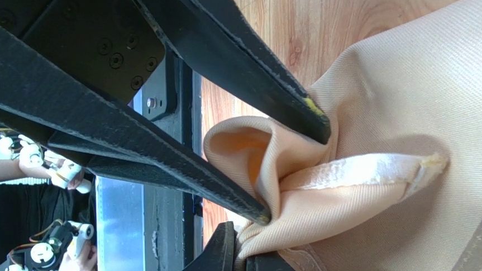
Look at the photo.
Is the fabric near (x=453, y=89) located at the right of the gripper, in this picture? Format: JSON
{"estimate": true}
